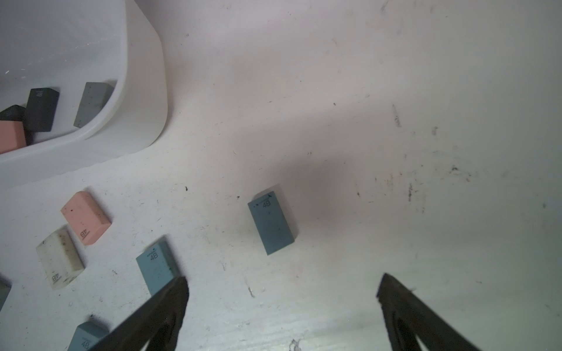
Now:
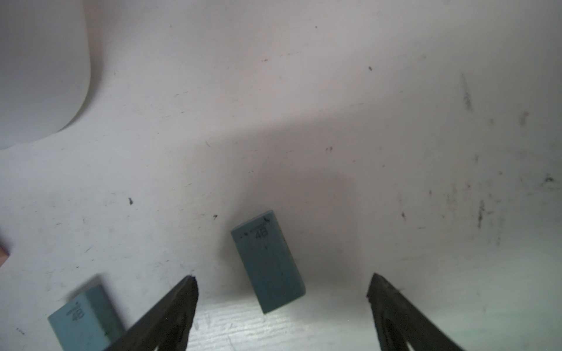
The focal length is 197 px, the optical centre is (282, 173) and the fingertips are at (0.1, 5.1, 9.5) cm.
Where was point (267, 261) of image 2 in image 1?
[270, 221]
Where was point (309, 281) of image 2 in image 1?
[297, 234]
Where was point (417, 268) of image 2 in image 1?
[369, 228]
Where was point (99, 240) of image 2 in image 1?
[166, 213]
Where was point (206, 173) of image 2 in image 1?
[233, 170]
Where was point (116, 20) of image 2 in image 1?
[182, 82]
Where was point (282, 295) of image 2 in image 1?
[280, 242]
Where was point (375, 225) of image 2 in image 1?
[340, 200]
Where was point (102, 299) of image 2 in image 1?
[166, 250]
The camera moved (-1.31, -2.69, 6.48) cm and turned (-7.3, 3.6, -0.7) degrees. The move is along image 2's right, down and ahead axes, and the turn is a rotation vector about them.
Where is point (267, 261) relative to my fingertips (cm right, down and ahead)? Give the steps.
Same point in image 1: (270, 221)
Lens distortion: small
Corrected for the turn = (270, 221) rotated by (7.3, -3.6, 0.7) degrees = (257, 195)
Shift in y = 195 - 261 = -66 px
Pixels from centre = 195 - 173 = 22 px
Depth = (focal length * move down - pixels from centre * move ahead) / shift = (197 * (-2.69) - 22 * 6.48) / (-66) = (-529.93 - 142.56) / (-66) = -672.49 / (-66) = 10.2 cm
Right of the camera: about -0.7 cm
Down from the camera: about 4.3 cm
From the fingertips = (right, down, depth) - fingertips = (-0.7, 4.3, 10.2) - (0.1, 5.1, 9.5) = (-0.8, -0.8, 0.7) cm
Is that point where the fingertips would close? maybe
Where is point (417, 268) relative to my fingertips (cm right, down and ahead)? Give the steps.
Same point in image 1: (369, 228)
Lens distortion: small
Corrected for the turn = (369, 228) rotated by (7.3, -3.6, 0.7) degrees = (352, 202)
Shift in y = 202 - 268 = -66 px
Pixels from centre = 202 - 173 = 29 px
Depth = (focal length * move down - pixels from centre * move ahead) / shift = (197 * (-2.69) - 29 * 6.48) / (-66) = (-529.93 - 187.92) / (-66) = -717.85 / (-66) = 10.9 cm
Right of the camera: about 7.5 cm
Down from the camera: about 4.9 cm
From the fingertips = (right, down, depth) - fingertips = (7.5, 4.9, 10.9) - (0.1, 5.1, 9.5) = (7.4, -0.2, 1.4) cm
Is that point where the fingertips would close? no
